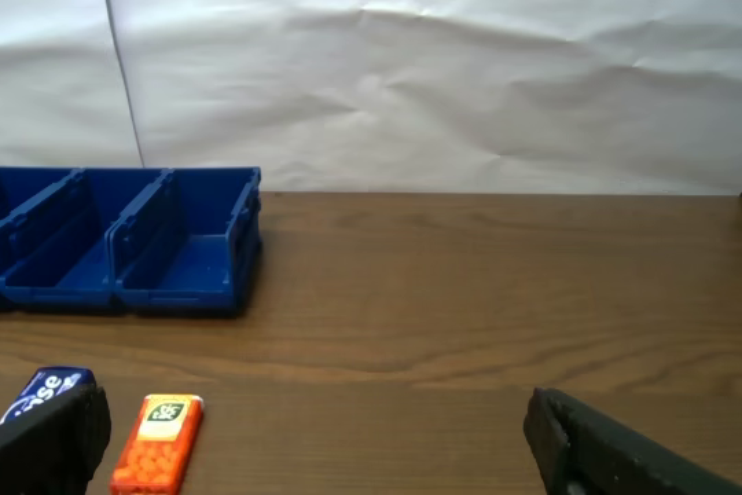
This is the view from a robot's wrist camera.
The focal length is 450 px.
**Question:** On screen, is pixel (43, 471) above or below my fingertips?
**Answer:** below

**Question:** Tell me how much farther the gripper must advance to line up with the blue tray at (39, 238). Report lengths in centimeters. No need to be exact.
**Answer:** approximately 28 cm

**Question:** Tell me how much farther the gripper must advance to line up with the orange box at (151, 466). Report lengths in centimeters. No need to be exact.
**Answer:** approximately 9 cm

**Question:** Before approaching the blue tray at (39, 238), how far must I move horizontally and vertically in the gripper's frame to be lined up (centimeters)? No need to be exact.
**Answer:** left by 26 cm, then down by 11 cm

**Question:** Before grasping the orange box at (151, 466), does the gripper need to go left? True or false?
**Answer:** true

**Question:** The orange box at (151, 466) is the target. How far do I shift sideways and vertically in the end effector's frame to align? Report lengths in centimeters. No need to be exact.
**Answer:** left by 10 cm, then down by 15 cm

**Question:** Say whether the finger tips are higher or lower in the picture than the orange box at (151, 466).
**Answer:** higher

